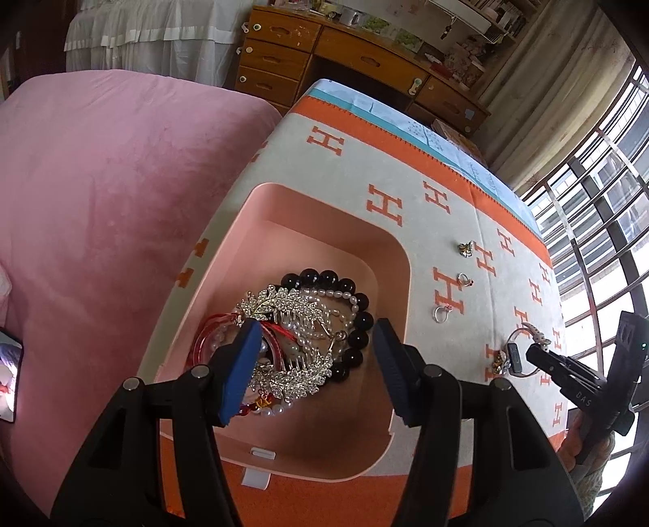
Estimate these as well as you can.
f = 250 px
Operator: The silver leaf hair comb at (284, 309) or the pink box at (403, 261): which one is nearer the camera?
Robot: the silver leaf hair comb
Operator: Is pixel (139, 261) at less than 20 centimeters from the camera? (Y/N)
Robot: N
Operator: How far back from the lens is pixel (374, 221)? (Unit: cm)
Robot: 25.5 centimeters
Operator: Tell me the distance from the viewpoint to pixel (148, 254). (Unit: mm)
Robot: 287 millimeters
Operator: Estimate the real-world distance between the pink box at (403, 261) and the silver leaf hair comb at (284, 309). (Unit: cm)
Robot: 9.6 centimeters
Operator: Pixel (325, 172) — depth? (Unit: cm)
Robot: 26.9 centimeters
